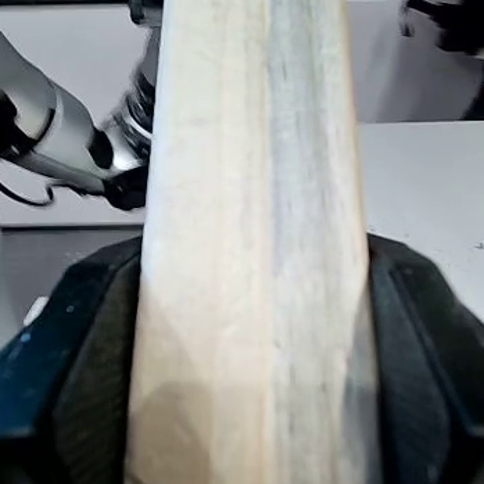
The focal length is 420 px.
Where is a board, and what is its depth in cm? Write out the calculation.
Pixel: (250, 210)
Edges: (149, 188), (361, 197)
Span in pixels = √((361 − 149)² + (197 − 188)²) = 212 px
Physical span ≈ 4.1 cm
Distance from the camera = focal length × physical span / span in pixels = 420 × 4.1 / 212 = 8.1 cm
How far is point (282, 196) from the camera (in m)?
0.08
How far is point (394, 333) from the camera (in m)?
0.07
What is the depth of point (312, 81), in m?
0.09
